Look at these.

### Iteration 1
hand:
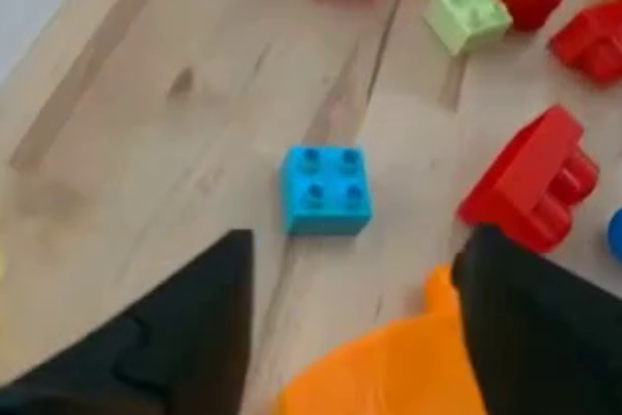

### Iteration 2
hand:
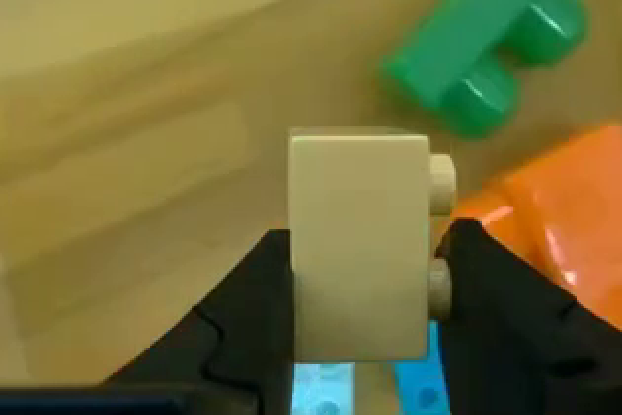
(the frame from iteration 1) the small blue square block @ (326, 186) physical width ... 1.4 inches
